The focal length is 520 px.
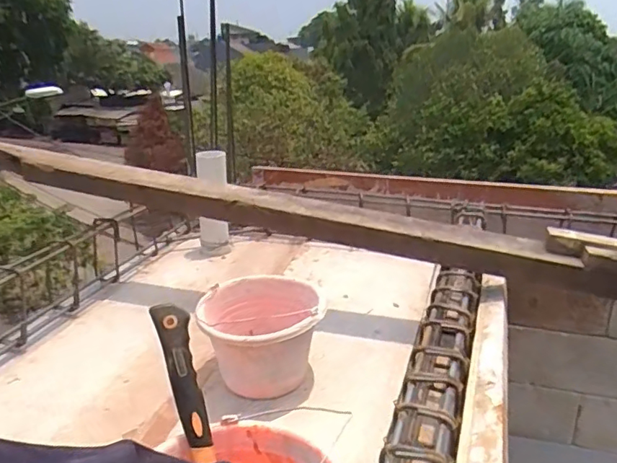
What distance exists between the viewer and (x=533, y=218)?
58.67 inches

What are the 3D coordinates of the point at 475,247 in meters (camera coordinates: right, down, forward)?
(0.342, 0.032, 1.074)

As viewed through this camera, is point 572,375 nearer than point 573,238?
No

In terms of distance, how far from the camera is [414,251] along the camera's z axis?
110.1 centimetres

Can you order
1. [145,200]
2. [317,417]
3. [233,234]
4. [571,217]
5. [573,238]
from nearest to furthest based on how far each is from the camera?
[317,417] < [573,238] < [145,200] < [571,217] < [233,234]

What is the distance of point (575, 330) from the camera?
4.960 ft

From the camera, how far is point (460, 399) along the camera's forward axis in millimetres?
716

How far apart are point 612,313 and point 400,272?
2.071 feet

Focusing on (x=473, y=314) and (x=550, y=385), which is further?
(x=550, y=385)

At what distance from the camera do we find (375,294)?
1336 mm

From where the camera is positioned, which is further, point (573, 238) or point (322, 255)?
point (322, 255)

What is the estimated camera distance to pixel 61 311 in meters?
1.23

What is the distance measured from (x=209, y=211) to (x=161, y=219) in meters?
1.22

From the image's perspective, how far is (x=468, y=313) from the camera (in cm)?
92.2

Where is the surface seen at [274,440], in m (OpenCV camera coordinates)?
(-0.043, 0.262, 0.658)

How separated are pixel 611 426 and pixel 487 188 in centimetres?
79.9

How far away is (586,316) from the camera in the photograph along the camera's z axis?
1.49m

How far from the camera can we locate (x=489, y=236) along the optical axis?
43.80 inches

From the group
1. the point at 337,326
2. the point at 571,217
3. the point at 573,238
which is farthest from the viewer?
the point at 571,217

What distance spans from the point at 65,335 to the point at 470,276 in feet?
2.94

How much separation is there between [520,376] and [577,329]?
0.22 m

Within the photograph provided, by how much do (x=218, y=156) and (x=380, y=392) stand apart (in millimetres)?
882

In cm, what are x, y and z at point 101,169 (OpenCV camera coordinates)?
(-50.5, -15.2, 128.0)
